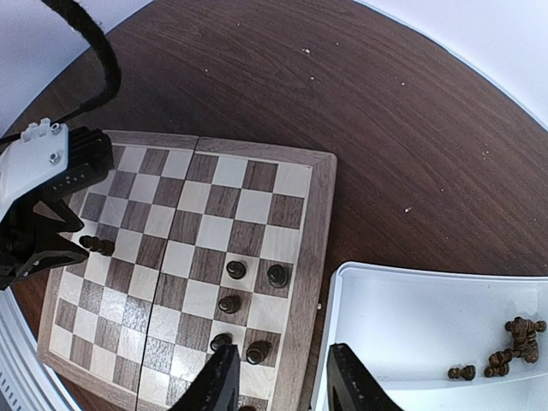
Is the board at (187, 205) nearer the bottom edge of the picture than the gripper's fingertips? no
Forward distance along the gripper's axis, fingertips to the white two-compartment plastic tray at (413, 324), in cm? roughly 11.1 cm
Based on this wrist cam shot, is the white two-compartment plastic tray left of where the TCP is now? no
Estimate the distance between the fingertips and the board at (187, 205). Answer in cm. roughly 20.4 cm
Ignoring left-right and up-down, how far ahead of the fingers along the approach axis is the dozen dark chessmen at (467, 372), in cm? roughly 6.3 cm
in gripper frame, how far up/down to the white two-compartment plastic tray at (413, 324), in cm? 11.7 cm down
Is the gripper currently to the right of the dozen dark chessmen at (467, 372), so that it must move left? no
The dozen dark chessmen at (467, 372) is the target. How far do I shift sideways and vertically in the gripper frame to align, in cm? 18.0 cm right; 14.9 cm down
